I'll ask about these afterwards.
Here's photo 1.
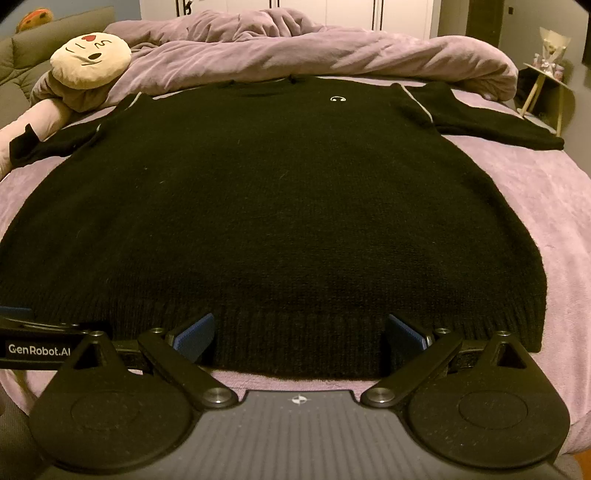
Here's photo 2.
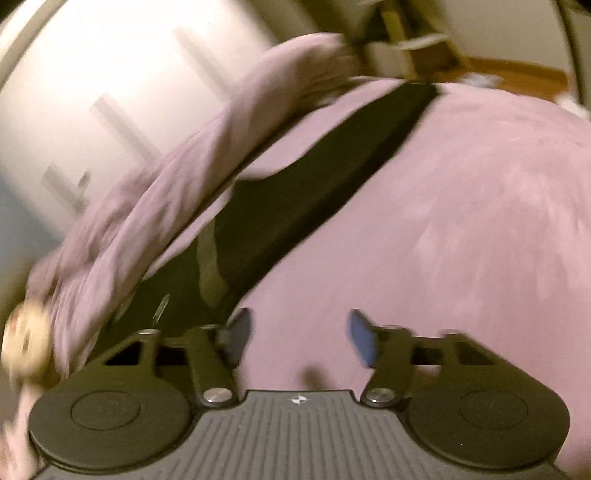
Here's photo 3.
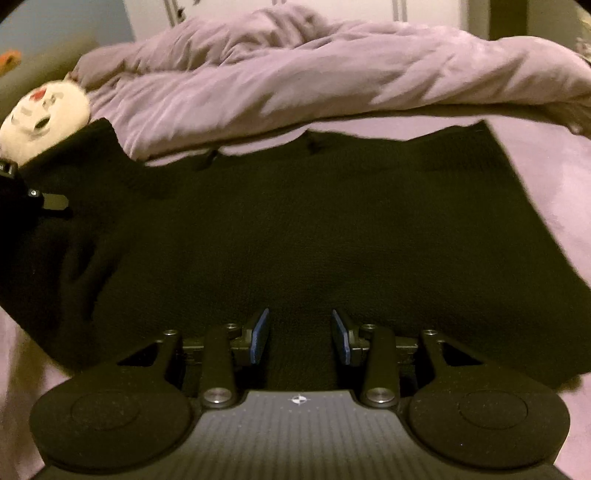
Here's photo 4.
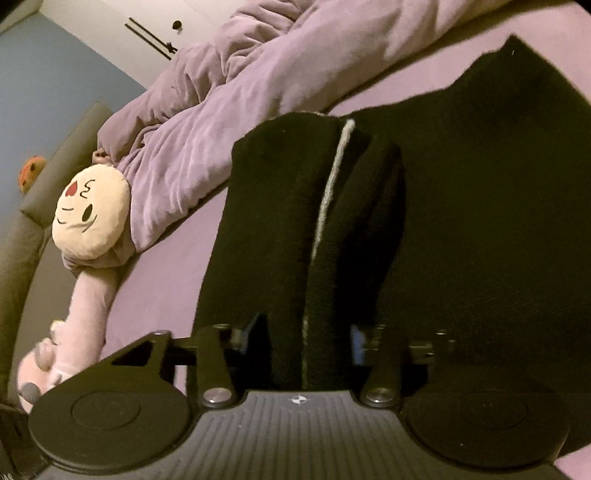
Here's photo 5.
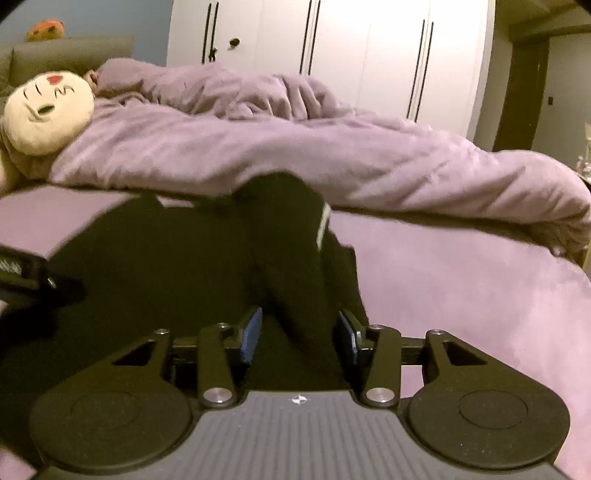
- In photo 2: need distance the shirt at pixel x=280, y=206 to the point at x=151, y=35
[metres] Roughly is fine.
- roughly 2.12m
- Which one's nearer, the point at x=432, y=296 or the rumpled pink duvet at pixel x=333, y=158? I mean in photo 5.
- the point at x=432, y=296
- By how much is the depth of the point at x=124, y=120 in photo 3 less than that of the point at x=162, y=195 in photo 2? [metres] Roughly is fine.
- 0.17m
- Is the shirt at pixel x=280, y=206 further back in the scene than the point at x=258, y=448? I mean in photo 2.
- yes
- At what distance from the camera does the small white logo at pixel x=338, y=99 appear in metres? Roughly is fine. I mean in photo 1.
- roughly 0.45m
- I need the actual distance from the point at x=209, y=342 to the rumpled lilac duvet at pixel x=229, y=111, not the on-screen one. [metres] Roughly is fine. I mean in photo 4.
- roughly 0.41m
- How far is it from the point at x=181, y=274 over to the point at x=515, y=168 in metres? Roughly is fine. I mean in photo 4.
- roughly 0.45m
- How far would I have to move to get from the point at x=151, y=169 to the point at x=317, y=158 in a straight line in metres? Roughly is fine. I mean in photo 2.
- roughly 0.81m
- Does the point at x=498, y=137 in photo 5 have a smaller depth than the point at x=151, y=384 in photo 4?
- no
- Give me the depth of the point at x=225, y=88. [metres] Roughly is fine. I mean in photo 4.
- roughly 0.46m
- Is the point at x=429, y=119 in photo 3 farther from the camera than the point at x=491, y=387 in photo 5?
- yes
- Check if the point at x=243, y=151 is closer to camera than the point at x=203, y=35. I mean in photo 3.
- yes
